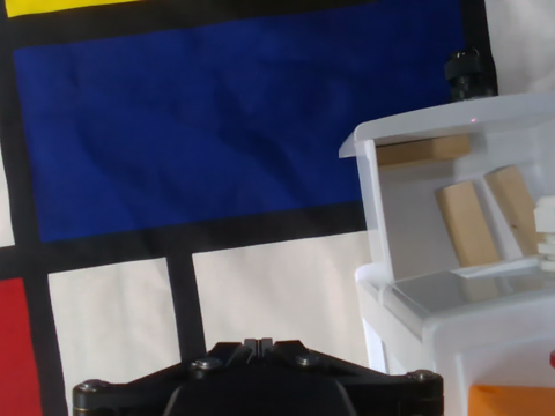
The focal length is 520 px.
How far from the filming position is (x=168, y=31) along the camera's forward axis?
42.3 cm

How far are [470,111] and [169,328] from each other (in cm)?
27.8

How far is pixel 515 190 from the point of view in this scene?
39.2 centimetres

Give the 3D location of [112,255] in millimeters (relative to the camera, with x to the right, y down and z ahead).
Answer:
(-134, 39, 423)

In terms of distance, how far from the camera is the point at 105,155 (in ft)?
1.387

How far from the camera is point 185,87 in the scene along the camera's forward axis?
423mm

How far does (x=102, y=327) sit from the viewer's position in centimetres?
42.3

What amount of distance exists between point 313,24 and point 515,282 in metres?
0.263

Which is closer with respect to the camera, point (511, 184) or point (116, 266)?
point (511, 184)

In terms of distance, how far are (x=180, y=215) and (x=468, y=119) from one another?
0.228m

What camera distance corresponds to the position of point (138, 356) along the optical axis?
424 millimetres

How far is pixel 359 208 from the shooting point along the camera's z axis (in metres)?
0.425

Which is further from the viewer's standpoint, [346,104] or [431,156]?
[346,104]

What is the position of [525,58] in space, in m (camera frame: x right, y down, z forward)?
(0.200, -0.121, 0.426)

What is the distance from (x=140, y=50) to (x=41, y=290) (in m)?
0.211

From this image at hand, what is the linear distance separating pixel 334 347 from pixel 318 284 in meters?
0.052

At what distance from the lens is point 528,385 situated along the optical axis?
0.224 metres

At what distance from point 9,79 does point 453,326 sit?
0.385m

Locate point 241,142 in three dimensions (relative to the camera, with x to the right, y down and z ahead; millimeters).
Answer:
(-30, -53, 424)

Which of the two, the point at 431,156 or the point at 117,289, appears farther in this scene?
the point at 117,289

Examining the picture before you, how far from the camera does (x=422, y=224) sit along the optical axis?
1.383ft
